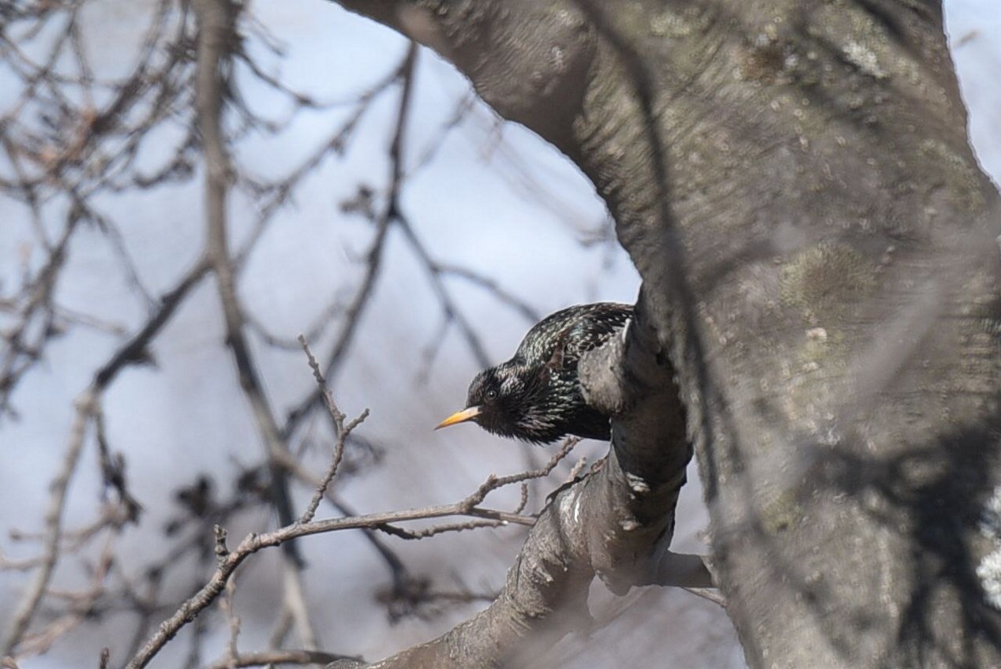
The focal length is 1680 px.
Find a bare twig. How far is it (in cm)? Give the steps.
Location: (337, 431)
Opposite edges: (303, 337), (311, 519)
Apparent size = √((311 - 303)² + (519 - 337)²) = 182 px
True size ≈ 9.5 cm
Depth = focal length × true size / apparent size = 1680 × 9.5 / 182 = 87.7 cm
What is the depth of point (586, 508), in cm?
91.8
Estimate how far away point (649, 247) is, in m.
0.769
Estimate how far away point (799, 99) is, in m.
0.738
